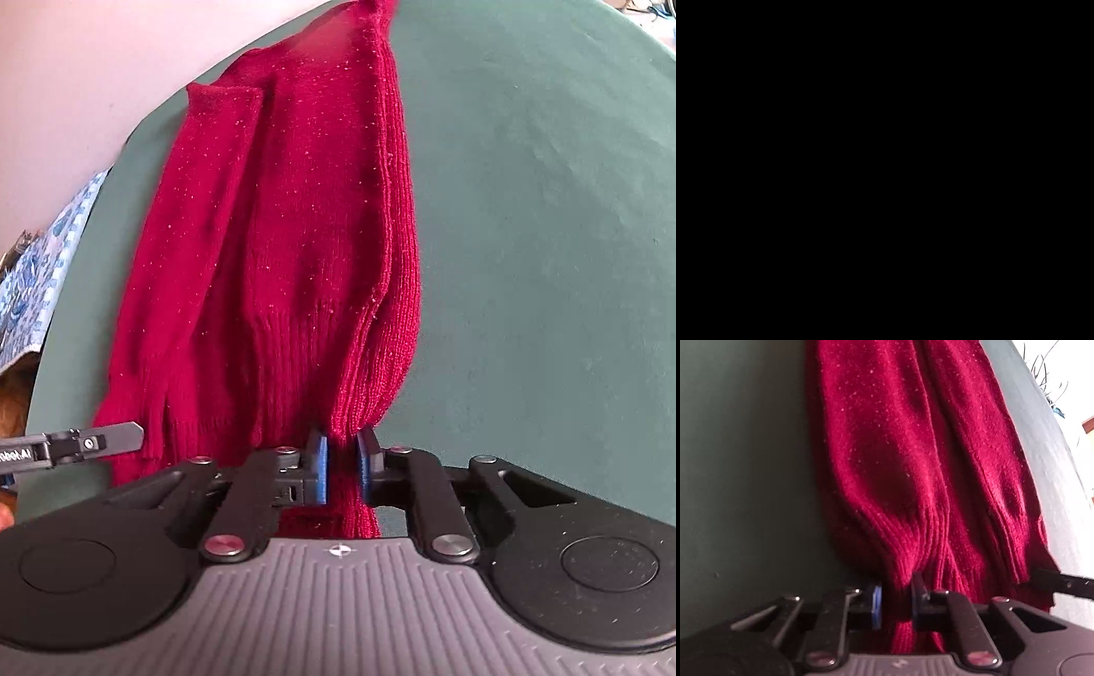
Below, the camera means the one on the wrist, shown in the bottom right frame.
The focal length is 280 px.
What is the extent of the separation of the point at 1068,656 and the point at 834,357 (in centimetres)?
23.3

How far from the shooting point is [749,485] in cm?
14.2

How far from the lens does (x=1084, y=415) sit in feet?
3.524

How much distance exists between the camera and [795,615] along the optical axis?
80mm

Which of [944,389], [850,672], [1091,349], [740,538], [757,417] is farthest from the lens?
[1091,349]

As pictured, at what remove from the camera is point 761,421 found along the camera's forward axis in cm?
16.0

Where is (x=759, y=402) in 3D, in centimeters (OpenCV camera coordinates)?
(-9.0, -7.3, 16.5)

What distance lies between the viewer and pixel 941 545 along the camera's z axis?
15.9 centimetres

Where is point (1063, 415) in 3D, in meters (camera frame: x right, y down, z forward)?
(0.711, -0.383, 0.897)

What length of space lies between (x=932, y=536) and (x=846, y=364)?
15.2 cm

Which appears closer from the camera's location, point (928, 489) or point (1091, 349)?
point (928, 489)

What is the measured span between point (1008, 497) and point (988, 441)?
0.203 feet

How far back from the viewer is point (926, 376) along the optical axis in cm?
26.5

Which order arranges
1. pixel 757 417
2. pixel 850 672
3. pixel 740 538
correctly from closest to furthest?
pixel 850 672
pixel 740 538
pixel 757 417

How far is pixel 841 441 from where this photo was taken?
0.544 ft

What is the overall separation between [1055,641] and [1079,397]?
132.4 centimetres

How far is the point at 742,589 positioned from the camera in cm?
12.0

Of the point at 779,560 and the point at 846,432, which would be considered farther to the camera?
the point at 846,432

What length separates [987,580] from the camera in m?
0.195

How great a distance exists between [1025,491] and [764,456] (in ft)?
0.800

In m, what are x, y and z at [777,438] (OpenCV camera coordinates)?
(-0.071, -0.045, 0.162)

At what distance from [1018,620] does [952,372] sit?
280mm

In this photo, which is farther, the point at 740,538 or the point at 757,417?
the point at 757,417
